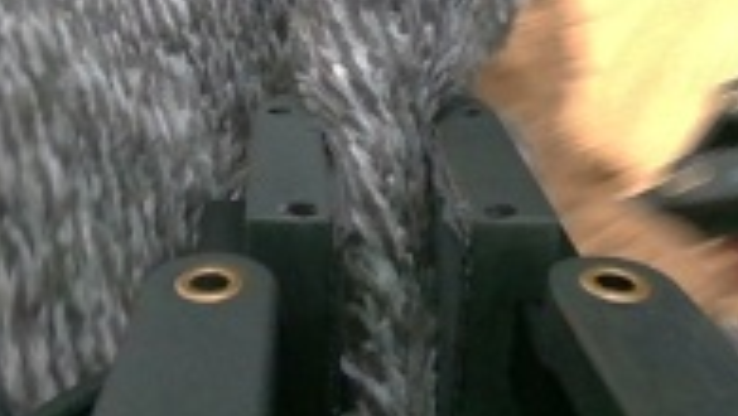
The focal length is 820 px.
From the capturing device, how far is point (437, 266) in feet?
0.320

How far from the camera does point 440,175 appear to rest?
9.8 centimetres

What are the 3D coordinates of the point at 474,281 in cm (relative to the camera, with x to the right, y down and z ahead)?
(1.1, 0.8, 8.6)

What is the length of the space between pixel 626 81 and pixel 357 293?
248 millimetres

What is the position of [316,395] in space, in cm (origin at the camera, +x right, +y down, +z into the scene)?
(-0.6, 2.0, 9.0)

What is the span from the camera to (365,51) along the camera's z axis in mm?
110

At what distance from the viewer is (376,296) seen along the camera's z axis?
0.096 m

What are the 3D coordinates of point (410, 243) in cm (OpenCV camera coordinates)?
(0.5, 0.4, 10.0)

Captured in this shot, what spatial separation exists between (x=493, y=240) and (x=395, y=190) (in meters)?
0.019

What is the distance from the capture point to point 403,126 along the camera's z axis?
0.349 feet

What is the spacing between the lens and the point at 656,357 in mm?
69

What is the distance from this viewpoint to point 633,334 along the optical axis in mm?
71

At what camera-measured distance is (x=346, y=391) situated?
3.70 inches

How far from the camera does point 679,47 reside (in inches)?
13.07
